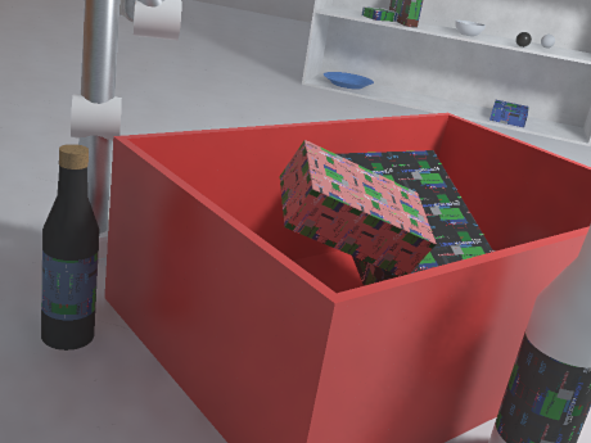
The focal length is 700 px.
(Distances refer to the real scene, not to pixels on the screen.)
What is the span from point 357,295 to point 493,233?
633 mm

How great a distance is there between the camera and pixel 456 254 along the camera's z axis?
0.87 meters

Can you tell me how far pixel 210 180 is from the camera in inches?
35.68

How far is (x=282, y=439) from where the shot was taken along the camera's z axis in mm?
615

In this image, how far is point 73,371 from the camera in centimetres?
75.1

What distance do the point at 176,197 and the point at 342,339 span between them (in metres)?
0.25

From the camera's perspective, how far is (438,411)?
2.325 feet

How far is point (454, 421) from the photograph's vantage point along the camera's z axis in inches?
29.12

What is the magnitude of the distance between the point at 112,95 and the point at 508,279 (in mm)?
553

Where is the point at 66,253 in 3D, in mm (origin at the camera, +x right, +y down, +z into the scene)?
(-244, 34, 733)

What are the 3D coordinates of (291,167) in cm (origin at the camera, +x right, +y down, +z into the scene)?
(-0.5, -6.2, 80.1)

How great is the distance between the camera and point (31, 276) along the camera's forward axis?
2.992 feet

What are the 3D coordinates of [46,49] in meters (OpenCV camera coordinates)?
(-0.773, -0.535, 2.127)

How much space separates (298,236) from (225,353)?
0.40 meters

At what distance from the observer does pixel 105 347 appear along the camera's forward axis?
2.623 feet

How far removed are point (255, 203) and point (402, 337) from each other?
0.41m

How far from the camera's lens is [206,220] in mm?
665
